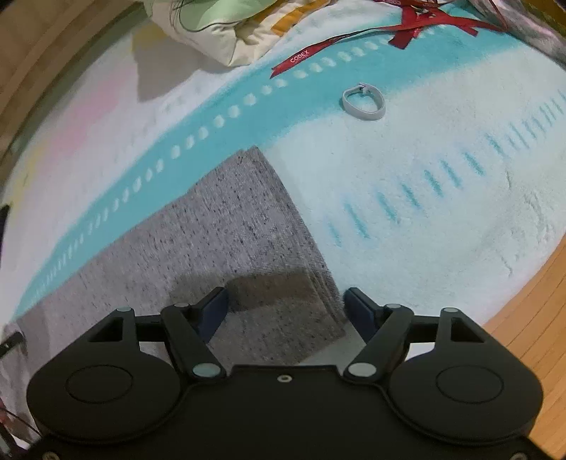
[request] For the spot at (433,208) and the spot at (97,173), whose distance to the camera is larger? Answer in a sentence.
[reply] The spot at (97,173) is the farther one.
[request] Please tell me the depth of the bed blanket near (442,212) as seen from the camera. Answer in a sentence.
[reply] The depth is 0.151 m.
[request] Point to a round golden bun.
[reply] No round golden bun in view, so I can't say.
